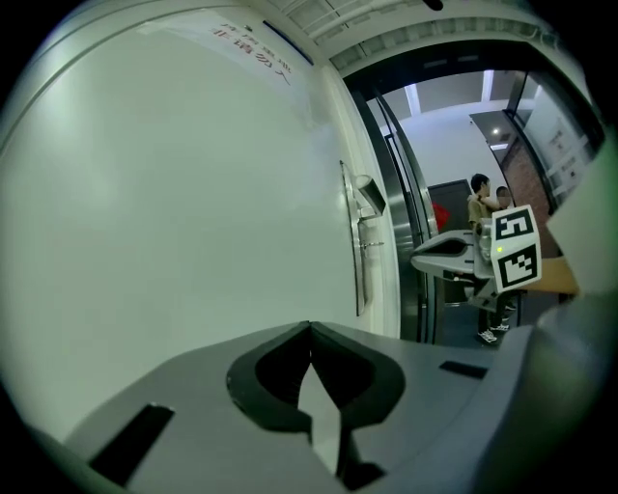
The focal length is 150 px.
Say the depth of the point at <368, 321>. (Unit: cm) 29.6
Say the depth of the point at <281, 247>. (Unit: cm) 13.9
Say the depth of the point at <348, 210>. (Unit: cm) 28.4
